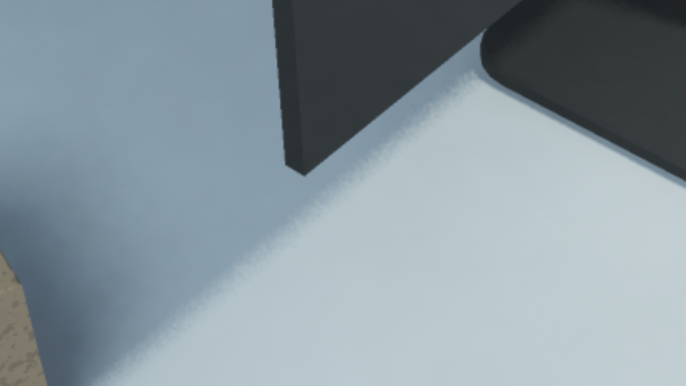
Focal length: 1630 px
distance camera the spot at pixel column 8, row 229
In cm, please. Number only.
66.7
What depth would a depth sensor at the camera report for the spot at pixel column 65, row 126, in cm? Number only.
71.0
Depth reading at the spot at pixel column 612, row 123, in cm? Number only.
68.5
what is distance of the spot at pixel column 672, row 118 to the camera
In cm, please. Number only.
68.6
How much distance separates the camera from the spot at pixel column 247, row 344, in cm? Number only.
62.1
